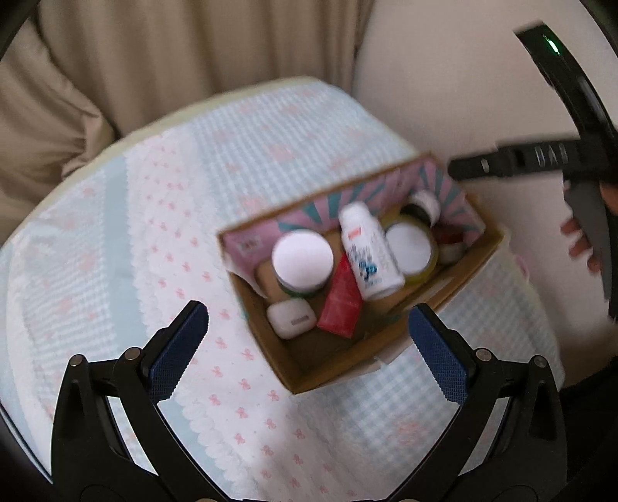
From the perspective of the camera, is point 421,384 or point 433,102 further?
point 433,102

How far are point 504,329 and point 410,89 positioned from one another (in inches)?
24.37

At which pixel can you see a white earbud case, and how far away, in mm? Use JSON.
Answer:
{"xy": [290, 319], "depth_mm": 273}

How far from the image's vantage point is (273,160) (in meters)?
0.44

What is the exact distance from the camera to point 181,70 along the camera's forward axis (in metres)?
0.46

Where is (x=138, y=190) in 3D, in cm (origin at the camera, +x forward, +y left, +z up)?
(42.3, 38.1, 11.4)

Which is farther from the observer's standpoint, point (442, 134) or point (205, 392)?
point (442, 134)

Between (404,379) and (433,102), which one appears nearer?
(404,379)

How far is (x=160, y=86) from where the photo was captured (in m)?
0.47

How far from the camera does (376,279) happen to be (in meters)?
0.25

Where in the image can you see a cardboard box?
[340,367]

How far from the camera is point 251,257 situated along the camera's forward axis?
0.31 meters

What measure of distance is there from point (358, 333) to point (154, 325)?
11.86 inches

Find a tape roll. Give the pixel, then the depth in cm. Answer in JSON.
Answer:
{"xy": [411, 249], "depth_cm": 29.3}

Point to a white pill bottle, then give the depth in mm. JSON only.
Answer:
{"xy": [368, 253], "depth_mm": 262}

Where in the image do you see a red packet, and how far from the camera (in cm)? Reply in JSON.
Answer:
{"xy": [342, 299], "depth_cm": 26.9}

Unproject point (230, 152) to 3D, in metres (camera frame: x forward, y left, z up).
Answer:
(0.450, 0.161, 0.184)

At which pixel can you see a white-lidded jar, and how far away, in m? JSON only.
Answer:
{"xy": [302, 258], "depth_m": 0.297}

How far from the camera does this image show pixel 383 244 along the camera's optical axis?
0.26 meters

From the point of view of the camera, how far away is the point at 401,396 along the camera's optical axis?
0.27 meters

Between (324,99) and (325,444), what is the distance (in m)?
0.70

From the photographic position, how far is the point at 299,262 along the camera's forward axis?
0.966 feet

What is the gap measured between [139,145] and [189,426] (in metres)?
0.62
